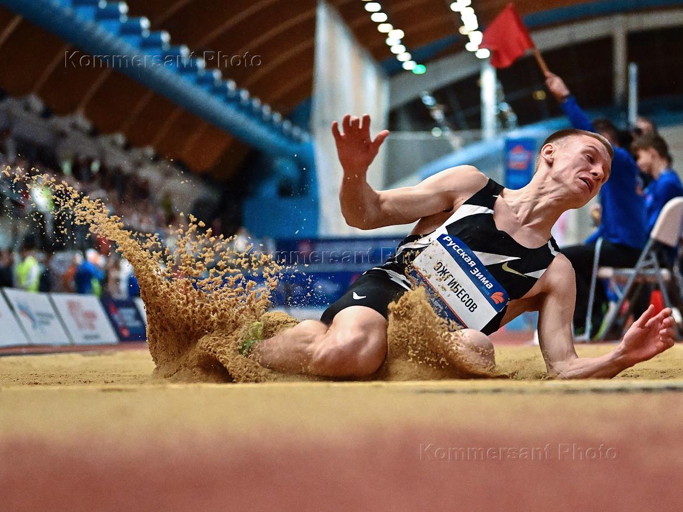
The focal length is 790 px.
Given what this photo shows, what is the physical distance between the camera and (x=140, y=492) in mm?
1563

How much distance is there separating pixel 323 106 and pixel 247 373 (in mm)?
14203

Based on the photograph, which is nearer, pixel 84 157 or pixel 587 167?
pixel 587 167

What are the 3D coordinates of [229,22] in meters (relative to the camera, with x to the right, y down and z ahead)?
(-2.15, -4.51, 15.32)

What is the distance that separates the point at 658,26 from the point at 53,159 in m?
15.1

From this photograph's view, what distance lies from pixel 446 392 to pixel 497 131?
1353cm

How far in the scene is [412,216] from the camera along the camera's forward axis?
263cm

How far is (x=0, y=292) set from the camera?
8.00 metres

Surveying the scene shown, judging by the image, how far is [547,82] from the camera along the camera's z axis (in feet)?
17.0

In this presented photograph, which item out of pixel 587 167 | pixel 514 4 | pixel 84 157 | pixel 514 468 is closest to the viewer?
pixel 514 468

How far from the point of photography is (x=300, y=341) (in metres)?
2.35

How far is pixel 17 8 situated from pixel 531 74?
49.8ft

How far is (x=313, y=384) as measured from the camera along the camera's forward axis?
1.60 metres

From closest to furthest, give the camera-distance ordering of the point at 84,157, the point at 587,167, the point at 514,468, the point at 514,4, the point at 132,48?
the point at 514,468 → the point at 587,167 → the point at 132,48 → the point at 84,157 → the point at 514,4

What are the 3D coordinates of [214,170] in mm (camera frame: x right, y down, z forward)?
(-3198, -2154, 20050)

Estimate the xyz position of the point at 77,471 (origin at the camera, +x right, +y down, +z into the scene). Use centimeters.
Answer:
(-53, 44, 161)

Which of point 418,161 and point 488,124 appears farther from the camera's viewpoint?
point 488,124

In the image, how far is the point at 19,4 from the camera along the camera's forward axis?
9.86 meters

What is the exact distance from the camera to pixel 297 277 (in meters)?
3.03

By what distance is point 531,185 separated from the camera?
2.68 m

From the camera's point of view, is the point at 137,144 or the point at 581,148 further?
the point at 137,144

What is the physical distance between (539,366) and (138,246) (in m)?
1.53

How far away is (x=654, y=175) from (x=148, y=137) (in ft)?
42.3
